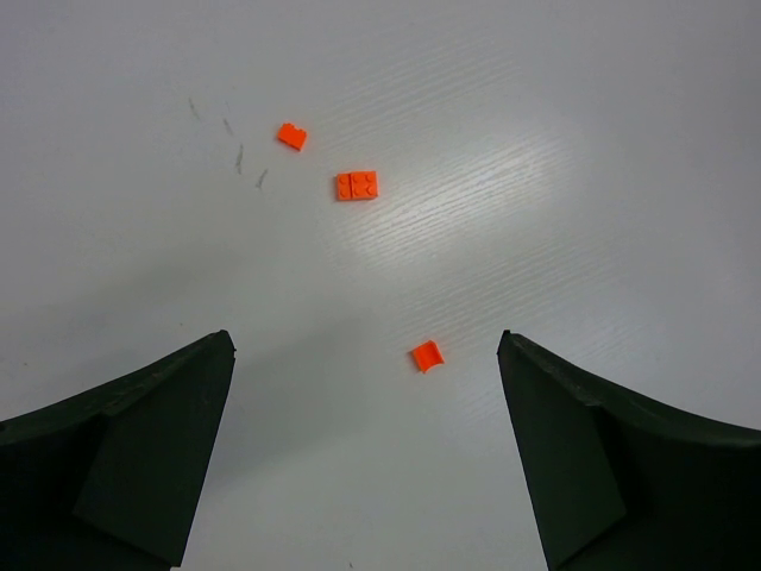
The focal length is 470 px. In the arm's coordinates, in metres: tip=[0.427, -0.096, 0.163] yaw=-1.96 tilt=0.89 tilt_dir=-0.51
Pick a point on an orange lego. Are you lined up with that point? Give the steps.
Orange lego: pixel (426, 356)
Where the gripper would land, going straight down: (338, 316)
Offset right in the image ~ 0.057 m
Offset up in the image ~ -0.026 m
Image right, in the arm's axes = (cos(yaw), sin(yaw)) = (cos(-1.96), sin(-1.96)) = (-0.379, -0.925)
Image up, in the arm's axes = (-sin(yaw), cos(yaw)) = (0.925, -0.379)
Move = offset right * image right + offset up * image up = 0.057 * (-0.379, -0.925) + (-0.026) * (0.925, -0.379) = (-0.046, -0.043) m
Target = tip + move = (0.427, -0.096) + (-0.046, -0.043) = (0.381, -0.139) m
Distance to move = sqrt((-0.046)**2 + (-0.043)**2) = 0.063 m
Lined up (within 0.02 m)? 0.063 >= 0.02, so no
